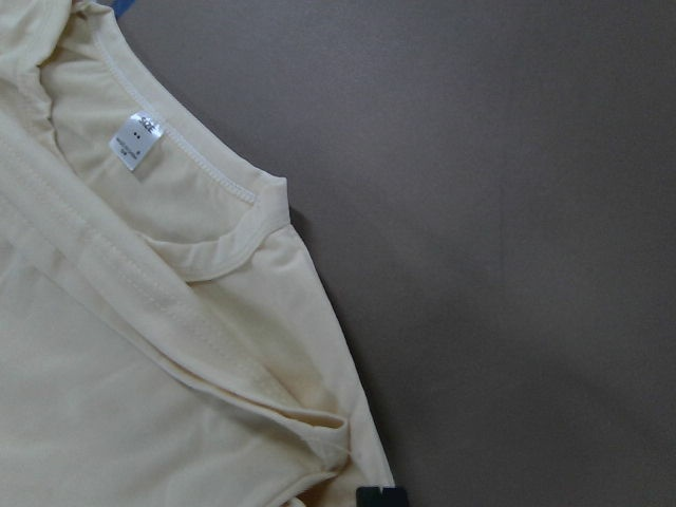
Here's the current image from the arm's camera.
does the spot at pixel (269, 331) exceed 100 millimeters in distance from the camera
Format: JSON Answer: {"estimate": true}
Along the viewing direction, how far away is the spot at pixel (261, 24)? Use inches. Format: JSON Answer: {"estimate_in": 9.6}
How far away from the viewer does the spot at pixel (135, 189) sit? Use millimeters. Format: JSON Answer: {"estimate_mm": 243}
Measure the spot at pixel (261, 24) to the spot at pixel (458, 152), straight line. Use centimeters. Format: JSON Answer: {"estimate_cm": 11.9}
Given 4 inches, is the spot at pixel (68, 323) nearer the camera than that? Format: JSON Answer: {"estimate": false}
